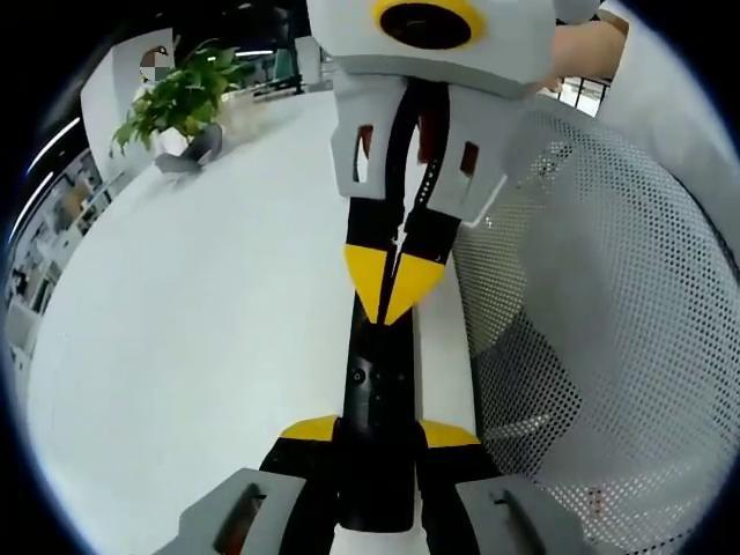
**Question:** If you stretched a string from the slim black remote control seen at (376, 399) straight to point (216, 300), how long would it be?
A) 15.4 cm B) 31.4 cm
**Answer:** A

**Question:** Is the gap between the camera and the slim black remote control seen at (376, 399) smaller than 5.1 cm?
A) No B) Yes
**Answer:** A

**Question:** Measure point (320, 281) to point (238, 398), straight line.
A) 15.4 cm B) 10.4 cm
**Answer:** B

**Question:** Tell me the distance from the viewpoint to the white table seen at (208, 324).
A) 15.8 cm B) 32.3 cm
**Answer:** A

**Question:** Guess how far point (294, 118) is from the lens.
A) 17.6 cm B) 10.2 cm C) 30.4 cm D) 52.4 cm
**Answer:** D

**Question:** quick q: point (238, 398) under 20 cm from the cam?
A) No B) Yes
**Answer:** B

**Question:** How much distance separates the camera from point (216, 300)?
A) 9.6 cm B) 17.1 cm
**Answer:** B

